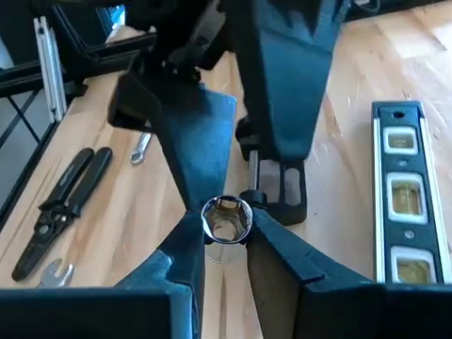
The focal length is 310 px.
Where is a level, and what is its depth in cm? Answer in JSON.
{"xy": [404, 192], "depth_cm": 22.4}
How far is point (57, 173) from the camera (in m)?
0.370
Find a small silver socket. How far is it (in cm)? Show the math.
Location: (220, 218)
Opposite edges: (202, 220), (252, 220)
Size in the image = 252 − 202 = 50 px
Physical size ≈ 1.6 cm
Distance = focal length × physical size / size in the image = 310 × 1.6 / 50 = 9.9 cm
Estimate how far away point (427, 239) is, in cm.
19.8
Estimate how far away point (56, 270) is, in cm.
27.5
